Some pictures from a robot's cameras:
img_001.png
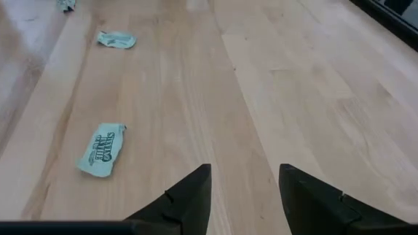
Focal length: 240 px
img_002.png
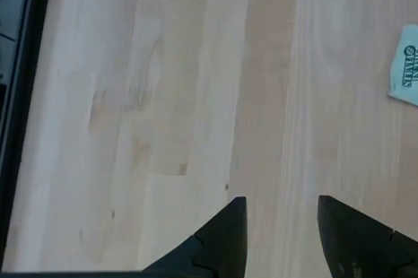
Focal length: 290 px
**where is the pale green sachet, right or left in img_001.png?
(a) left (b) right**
a

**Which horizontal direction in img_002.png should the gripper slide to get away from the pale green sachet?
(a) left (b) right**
a

